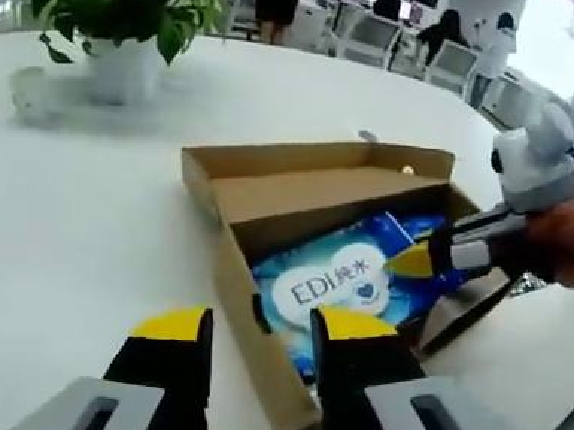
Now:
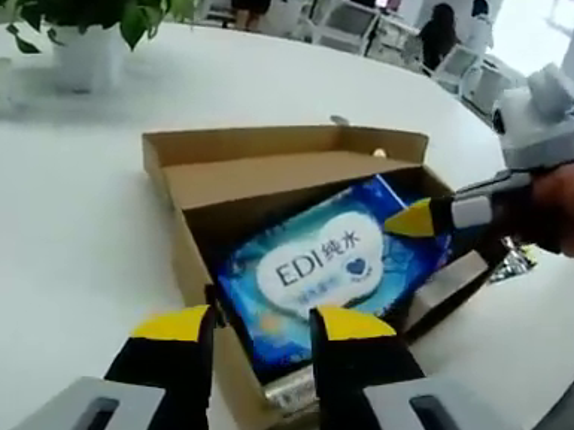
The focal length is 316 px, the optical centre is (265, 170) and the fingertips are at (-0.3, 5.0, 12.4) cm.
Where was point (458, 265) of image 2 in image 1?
[479, 280]
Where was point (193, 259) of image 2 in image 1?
[239, 270]
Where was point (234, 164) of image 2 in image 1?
[277, 179]
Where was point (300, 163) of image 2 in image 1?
[336, 179]
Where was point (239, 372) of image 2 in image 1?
[282, 374]
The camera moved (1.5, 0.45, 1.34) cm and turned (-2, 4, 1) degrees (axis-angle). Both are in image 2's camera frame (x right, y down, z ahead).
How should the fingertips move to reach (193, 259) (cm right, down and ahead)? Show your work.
Same point in image 1: (239, 270)
Lens distortion: too large to triangulate
Depth by eye: about 19.1 cm
Right of the camera: about -4.6 cm
Down from the camera: about 5.6 cm
Offset = (right, down, depth) - fingertips = (-4.6, 5.6, 19.1) - (-0.3, 5.0, 12.4) = (-4.3, 0.6, 6.7) cm
Between the fingers? no
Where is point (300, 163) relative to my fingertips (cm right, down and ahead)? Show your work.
Same point in image 1: (336, 179)
Lens distortion: too large to triangulate
Depth by eye: about 36.5 cm
Right of the camera = (x - centre x) * depth / focal length = (300 - 265) * 36.5 / 316 = 4.0 cm
Down from the camera = (y - centre y) * depth / focal length = (163 - 170) * 36.5 / 316 = -0.8 cm
Offset = (right, down, depth) - fingertips = (4.0, -0.8, 36.5) - (-0.3, 5.0, 12.4) = (4.3, -5.8, 24.1) cm
Between the fingers? no
